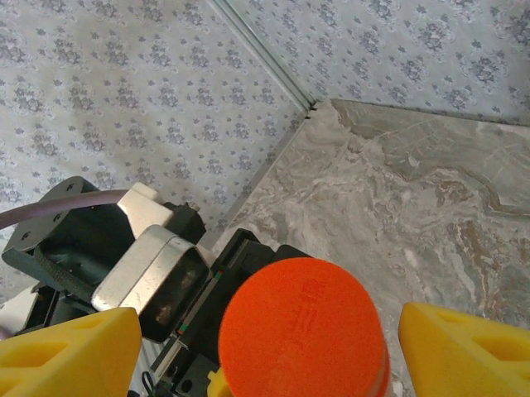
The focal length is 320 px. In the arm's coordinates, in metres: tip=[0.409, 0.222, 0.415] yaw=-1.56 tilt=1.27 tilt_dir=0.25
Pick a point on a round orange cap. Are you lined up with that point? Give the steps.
Round orange cap: pixel (301, 331)
Where the gripper would land if lowered straight down: below the picture
Offset right in the picture ≈ 0.017 m
Offset up in the picture ≈ -0.010 m, ignoring height (the point only appears above the landing spot because of the viewpoint)
Picture right, in the arm's axes = (cos(yaw), sin(yaw)) = (cos(-1.56), sin(-1.56)) = (0.011, -1.000)
Picture up, in the arm's axes = (-sin(yaw), cos(yaw)) = (1.000, 0.011)
Move = offset right × picture right + offset up × picture up = 0.017 × (0.011, -1.000) + (-0.010) × (1.000, 0.011) = (-0.010, -0.017) m
New position = tip + move = (0.409, 0.222) + (-0.010, -0.017) = (0.399, 0.205) m
Distance to move = √((-0.010)² + (-0.017)²) = 0.01972 m
Lined up (within 0.02 m)? 0.01972 < 0.02, so yes
